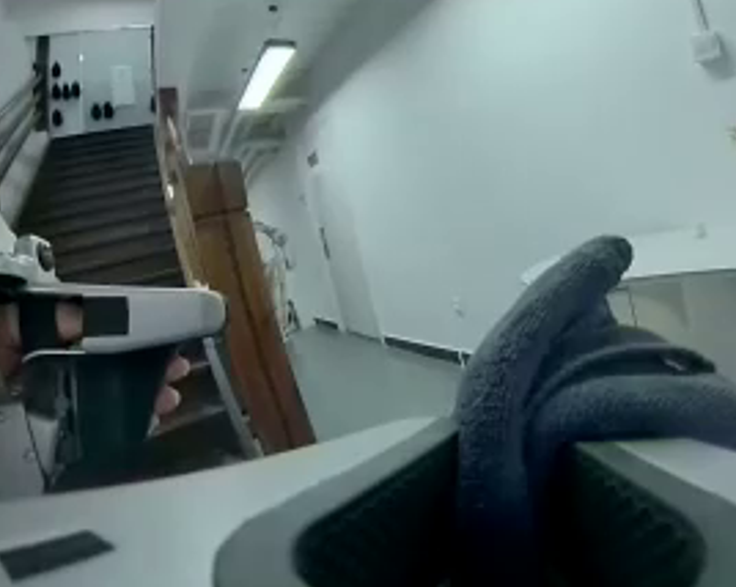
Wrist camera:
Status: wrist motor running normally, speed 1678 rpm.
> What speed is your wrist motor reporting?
1678 rpm
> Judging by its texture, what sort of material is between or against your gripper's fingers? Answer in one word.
Fabric
> Of the point at (564, 346) and the spot at pixel (380, 242), which sits deeper in the scene? Reply in plain English.
The spot at pixel (380, 242) sits farther back.
> distance camera the spot at pixel (127, 34)
Report lengths in feet. Reply in plain English.
14.0 ft from the camera.
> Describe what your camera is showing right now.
A grey fuzzy item is at the gripper in the foreground, with a hand on a handle at the left, a dark staircase beside a wooden post, and a white-walled room lit by a ceiling light.
> If I'm looking through this camera, how far away is the spot at pixel (451, 250) (feet)? Reply in plain English.
The depth is 7.9 ft.
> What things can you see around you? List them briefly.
Stairs, wooden post, ceiling light, door, white walls, grey fuzzy item
